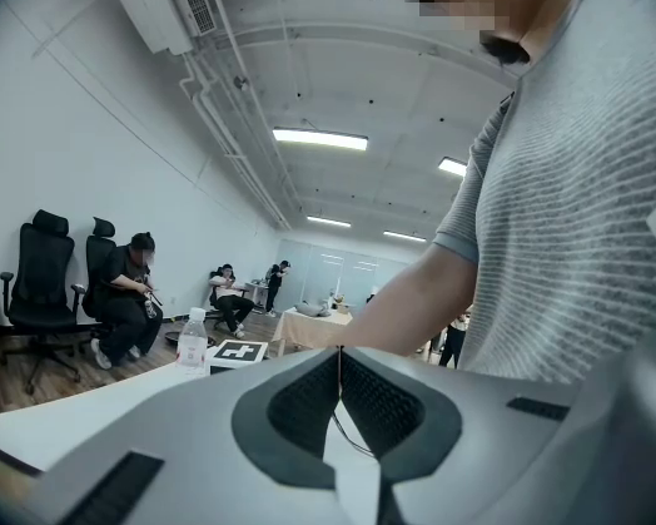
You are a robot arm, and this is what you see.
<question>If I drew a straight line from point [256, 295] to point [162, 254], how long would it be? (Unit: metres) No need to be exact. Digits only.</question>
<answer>2.89</answer>
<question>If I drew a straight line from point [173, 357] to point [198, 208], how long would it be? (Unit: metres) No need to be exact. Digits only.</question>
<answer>2.19</answer>
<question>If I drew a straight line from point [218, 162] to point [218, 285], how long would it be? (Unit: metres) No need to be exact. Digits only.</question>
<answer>2.14</answer>
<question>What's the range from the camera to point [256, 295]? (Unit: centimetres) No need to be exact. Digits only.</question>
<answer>480</answer>
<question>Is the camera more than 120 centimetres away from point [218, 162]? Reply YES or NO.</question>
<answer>YES.</answer>
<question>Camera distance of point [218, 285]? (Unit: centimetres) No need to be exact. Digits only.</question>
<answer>305</answer>
